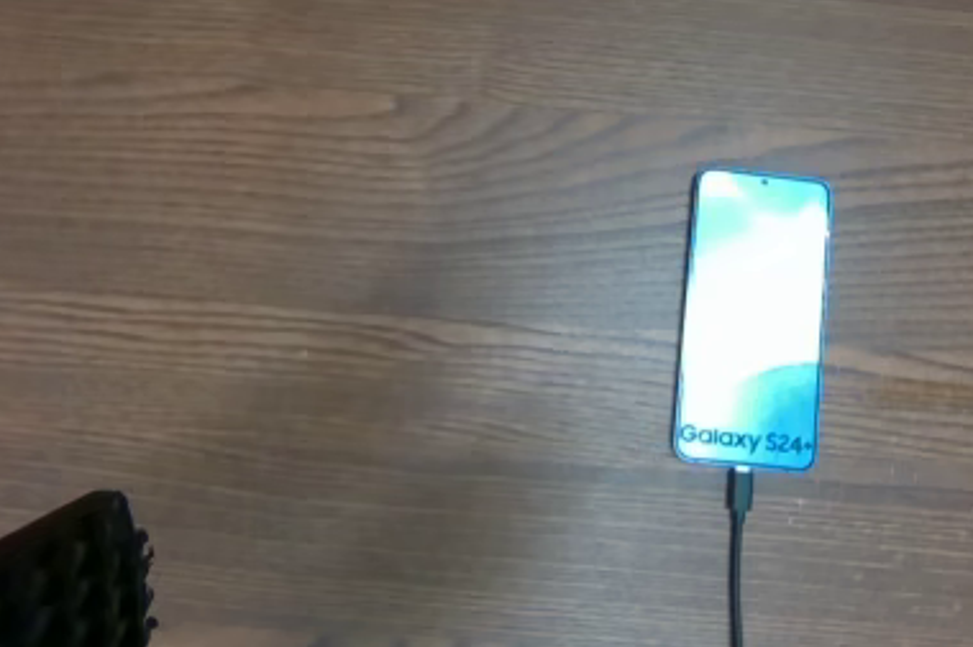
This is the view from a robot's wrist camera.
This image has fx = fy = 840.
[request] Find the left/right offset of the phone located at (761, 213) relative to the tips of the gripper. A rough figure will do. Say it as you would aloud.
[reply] eleven centimetres right
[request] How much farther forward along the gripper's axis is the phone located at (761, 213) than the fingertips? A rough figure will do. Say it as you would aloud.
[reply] thirty-five centimetres
